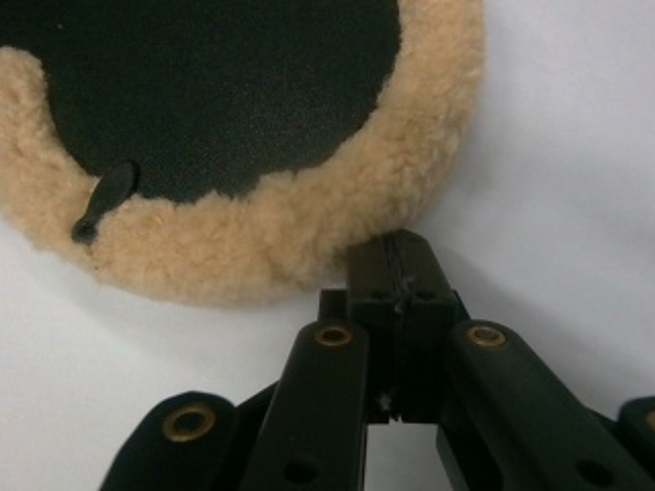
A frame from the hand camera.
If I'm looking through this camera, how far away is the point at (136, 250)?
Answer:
99 mm
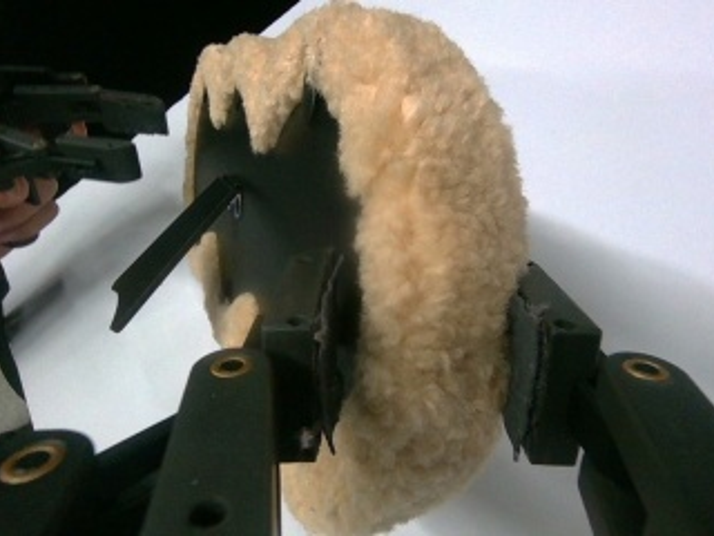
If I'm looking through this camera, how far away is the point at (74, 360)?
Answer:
310 mm
